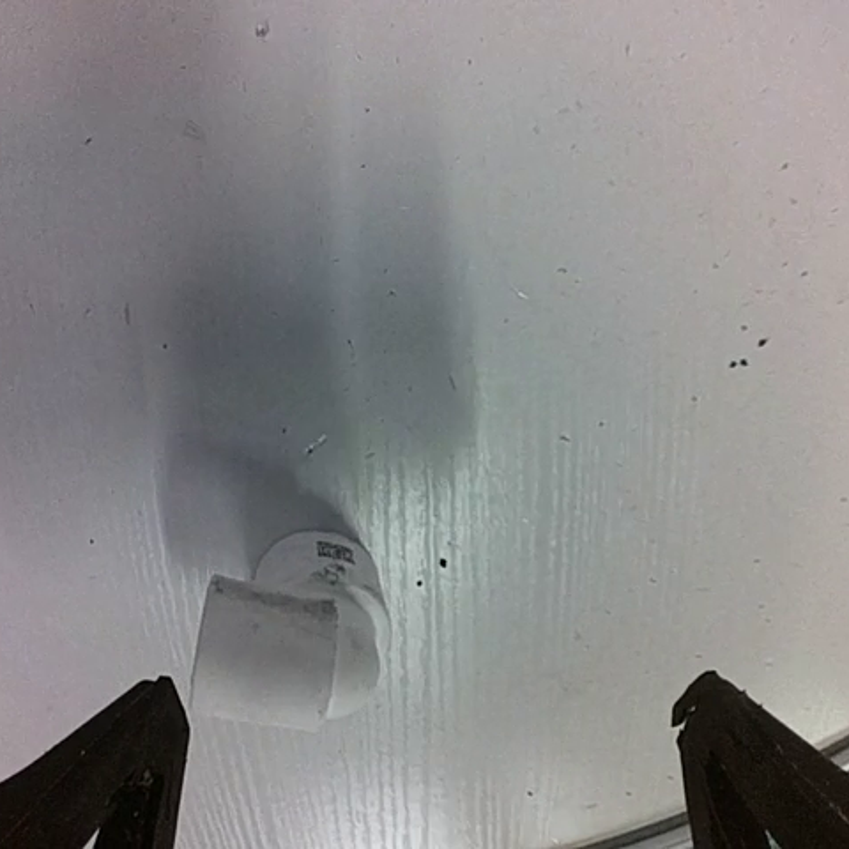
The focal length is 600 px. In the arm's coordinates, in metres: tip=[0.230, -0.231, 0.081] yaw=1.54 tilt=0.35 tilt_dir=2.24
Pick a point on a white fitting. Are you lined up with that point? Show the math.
White fitting: at (290, 650)
Where the gripper would land: (365, 530)
Error right in the picture ~ -0.025 m
Error up in the picture ~ -0.005 m
Picture right, in the arm's axes = (cos(yaw), sin(yaw)) = (cos(1.54), sin(1.54)) = (0.031, 1.000)
Picture up, in the arm's axes = (-sin(yaw), cos(yaw)) = (-1.000, 0.031)
Move = error right * picture right + error up * picture up = -0.025 * (0.031, 1.000) + (-0.005) * (-1.000, 0.031) = (0.004, -0.025) m
Goal = tip + move = (0.230, -0.231) + (0.004, -0.025) = (0.234, -0.256) m
Distance to move = sqrt(0.004**2 + (-0.025)**2) = 0.025 m
Lined up (within 0.02 m)? 0.025 >= 0.02, so no
